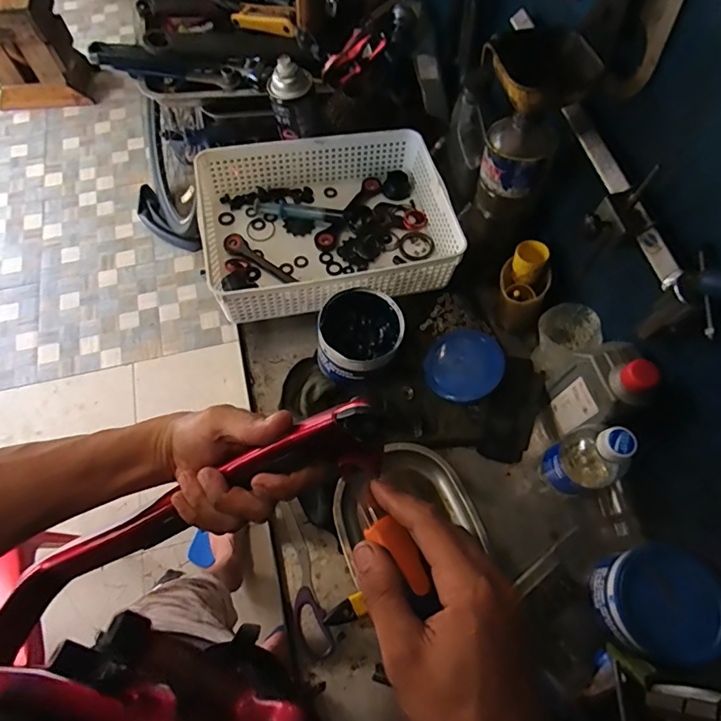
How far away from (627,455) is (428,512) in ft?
0.889

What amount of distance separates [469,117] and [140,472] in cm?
56.8

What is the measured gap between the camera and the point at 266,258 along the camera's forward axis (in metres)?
0.690

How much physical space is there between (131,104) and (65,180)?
522 millimetres

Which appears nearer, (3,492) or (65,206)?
(3,492)

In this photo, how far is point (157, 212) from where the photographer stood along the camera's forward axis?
1873 mm

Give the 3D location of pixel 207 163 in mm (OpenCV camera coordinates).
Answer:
(-213, -274, 672)

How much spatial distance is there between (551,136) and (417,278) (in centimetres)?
22.0

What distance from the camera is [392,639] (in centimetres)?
24.8

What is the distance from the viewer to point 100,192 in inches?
75.99

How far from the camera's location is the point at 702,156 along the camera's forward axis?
1.300ft

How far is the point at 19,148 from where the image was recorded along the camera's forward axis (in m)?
2.023

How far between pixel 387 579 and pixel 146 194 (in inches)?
79.63

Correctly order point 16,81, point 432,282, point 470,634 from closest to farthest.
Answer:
1. point 470,634
2. point 432,282
3. point 16,81

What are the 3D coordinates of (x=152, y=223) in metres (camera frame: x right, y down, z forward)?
(-0.800, -0.527, 1.859)

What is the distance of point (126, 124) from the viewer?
2123 millimetres

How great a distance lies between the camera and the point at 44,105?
83.42 inches

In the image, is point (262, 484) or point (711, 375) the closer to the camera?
point (262, 484)

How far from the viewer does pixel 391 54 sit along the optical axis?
2.561 feet

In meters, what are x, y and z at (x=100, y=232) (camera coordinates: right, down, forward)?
(-0.991, -0.490, 1.846)

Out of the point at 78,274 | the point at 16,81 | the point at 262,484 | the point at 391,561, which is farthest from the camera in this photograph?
the point at 16,81

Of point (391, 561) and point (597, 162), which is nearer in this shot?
point (391, 561)

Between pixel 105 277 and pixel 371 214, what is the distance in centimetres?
137.1
